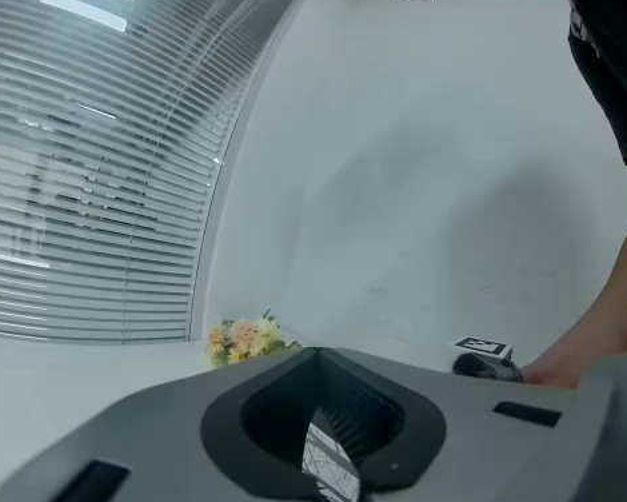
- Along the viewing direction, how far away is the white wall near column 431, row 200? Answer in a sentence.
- From the lens, the white wall near column 431, row 200 is about 44.6cm away.
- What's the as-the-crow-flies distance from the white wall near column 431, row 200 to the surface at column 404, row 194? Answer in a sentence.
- A straight line from the white wall near column 431, row 200 to the surface at column 404, row 194 would be 7.5cm long.
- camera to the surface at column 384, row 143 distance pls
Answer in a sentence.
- The scene depth at the surface at column 384, row 143 is 55.0cm.
